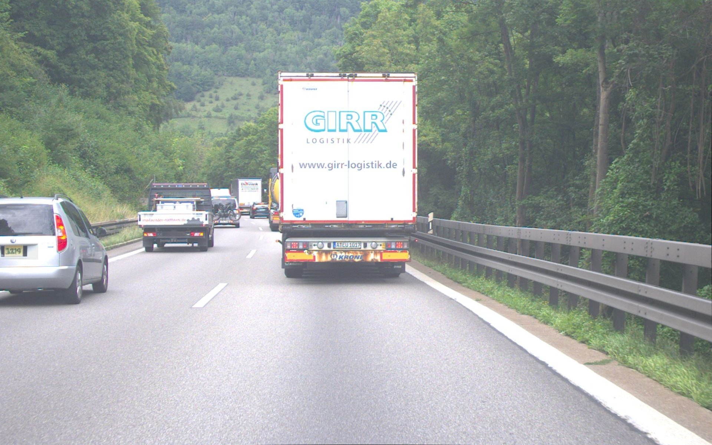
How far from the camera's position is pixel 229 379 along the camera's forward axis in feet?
35.2

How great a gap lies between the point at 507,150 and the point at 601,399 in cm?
4248

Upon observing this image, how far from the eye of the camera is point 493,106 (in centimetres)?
5647

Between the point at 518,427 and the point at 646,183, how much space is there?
20.8m

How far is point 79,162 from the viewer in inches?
2438

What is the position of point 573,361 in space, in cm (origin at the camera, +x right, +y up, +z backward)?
(208, -134, -1199)

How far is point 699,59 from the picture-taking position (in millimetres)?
28978

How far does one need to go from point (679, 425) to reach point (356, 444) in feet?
7.49

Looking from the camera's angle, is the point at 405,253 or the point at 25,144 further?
the point at 25,144

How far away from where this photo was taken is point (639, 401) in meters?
9.52

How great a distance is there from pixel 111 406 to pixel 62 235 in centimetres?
869

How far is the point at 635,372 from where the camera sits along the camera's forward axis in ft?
36.8

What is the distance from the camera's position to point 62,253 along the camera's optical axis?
17502 millimetres

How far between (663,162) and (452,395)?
19856 mm

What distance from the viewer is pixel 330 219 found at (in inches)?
891

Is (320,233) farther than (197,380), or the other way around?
(320,233)

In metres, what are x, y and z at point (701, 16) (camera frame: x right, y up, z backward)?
(7.35, 4.24, -26.87)

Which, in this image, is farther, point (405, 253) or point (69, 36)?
point (69, 36)

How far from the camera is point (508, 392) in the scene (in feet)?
32.8

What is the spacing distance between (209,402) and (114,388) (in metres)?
1.27

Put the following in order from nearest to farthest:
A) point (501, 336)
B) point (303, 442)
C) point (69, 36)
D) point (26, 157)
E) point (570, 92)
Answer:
point (303, 442)
point (501, 336)
point (570, 92)
point (26, 157)
point (69, 36)

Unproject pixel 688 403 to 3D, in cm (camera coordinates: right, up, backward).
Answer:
(251, -138, -952)

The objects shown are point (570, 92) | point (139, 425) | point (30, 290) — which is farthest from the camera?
point (570, 92)
